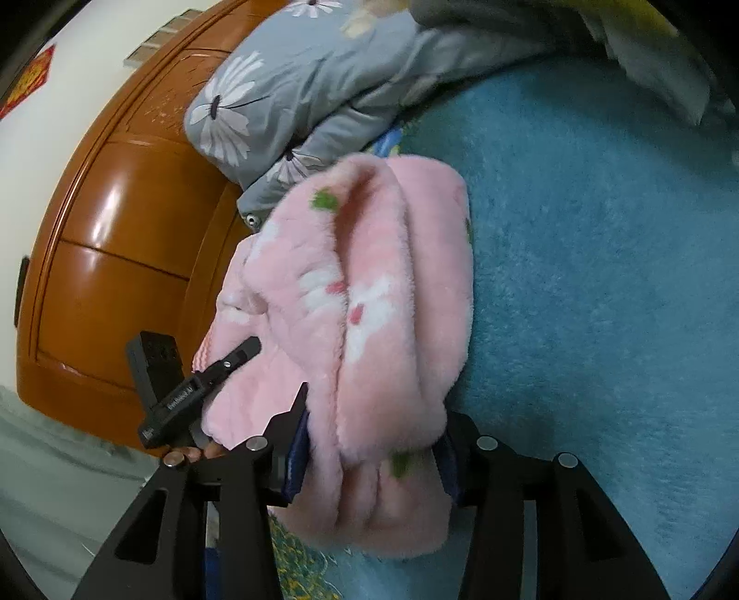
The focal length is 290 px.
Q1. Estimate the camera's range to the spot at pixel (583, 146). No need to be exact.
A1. I'd estimate 10 centimeters.

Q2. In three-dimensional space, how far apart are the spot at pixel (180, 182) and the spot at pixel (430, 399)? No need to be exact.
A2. They're about 70 centimeters apart.

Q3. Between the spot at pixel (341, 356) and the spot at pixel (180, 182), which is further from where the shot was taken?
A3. The spot at pixel (180, 182) is further.

